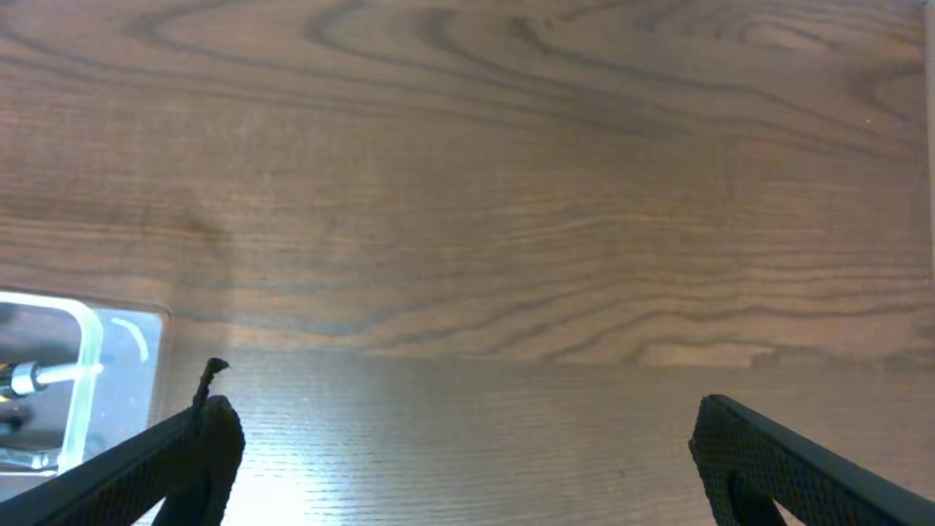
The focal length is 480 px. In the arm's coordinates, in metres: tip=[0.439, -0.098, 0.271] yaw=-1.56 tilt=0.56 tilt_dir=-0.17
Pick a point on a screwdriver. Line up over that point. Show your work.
Screwdriver: at (27, 377)
Going straight down, the gripper lands at: (424, 349)
Error right in the image ≈ -0.285 m
Error up in the image ≈ -0.021 m
Image right, in the arm's axes = (cos(yaw), sin(yaw)) = (cos(-1.56), sin(-1.56)) = (0.011, -1.000)
Image up, in the arm's axes = (-sin(yaw), cos(yaw)) = (1.000, 0.011)
Move = error right × image right + error up × image up = -0.285 × (0.011, -1.000) + (-0.021) × (1.000, 0.011) = (-0.024, 0.285) m
Target = tip + move = (0.439, -0.098) + (-0.024, 0.285) = (0.415, 0.187) m
Length of the move = √((-0.024)² + 0.285²) = 0.286 m
Already lined up (within 0.02 m)? 0.286 ≥ 0.02, so no
